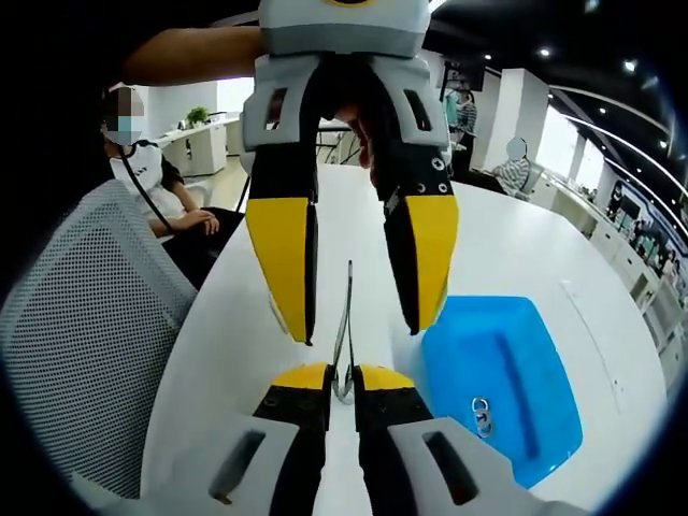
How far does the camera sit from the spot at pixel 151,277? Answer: 16.3cm
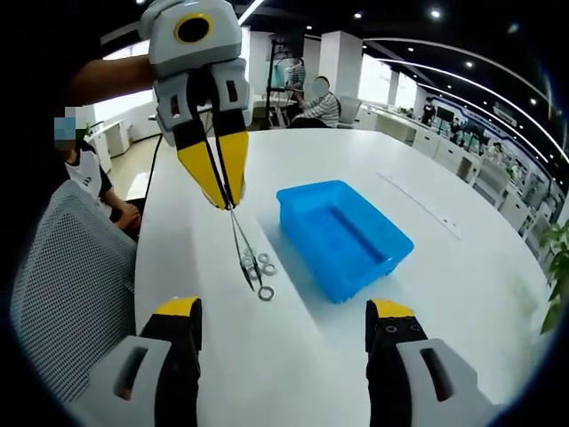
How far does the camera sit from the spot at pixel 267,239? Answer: 26.2cm
